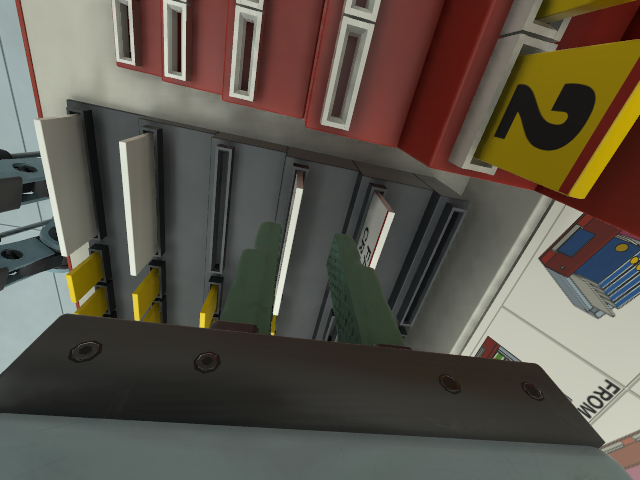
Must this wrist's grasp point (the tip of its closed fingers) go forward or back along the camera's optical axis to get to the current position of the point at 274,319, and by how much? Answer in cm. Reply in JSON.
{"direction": "forward", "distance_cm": 13.4}

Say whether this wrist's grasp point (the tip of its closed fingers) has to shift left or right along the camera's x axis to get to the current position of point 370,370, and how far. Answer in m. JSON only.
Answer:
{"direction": "right", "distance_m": 0.019}

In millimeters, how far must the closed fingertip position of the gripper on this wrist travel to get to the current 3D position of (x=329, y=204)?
127

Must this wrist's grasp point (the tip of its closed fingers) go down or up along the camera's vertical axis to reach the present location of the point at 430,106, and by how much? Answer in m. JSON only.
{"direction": "up", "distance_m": 0.061}

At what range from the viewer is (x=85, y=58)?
0.817ft

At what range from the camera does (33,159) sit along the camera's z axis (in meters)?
0.567

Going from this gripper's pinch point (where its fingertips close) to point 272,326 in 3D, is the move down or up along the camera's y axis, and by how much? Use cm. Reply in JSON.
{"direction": "down", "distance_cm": 8.0}

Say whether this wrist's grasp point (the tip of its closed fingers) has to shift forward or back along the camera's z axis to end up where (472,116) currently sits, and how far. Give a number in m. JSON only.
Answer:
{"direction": "back", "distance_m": 0.043}

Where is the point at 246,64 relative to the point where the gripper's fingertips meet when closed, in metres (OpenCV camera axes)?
(-0.036, -0.106, 0.020)

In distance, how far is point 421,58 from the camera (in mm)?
140

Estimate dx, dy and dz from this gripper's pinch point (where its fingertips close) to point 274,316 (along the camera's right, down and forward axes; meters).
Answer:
(-0.037, 0.073, 0.138)

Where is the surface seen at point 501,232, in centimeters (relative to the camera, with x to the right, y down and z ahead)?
(16.1, -0.7, 25.9)

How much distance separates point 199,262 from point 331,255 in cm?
22.7

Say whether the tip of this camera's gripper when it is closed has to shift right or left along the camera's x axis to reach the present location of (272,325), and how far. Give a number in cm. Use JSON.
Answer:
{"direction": "left", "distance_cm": 3.7}

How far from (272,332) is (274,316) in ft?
0.070

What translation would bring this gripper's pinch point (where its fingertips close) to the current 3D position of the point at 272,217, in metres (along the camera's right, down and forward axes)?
(-0.039, -0.025, 0.138)

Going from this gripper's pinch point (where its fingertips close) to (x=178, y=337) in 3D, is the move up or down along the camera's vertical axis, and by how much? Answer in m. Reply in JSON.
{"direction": "down", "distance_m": 0.017}

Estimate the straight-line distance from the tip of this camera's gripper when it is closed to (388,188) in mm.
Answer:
131

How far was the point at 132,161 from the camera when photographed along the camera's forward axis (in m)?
0.227
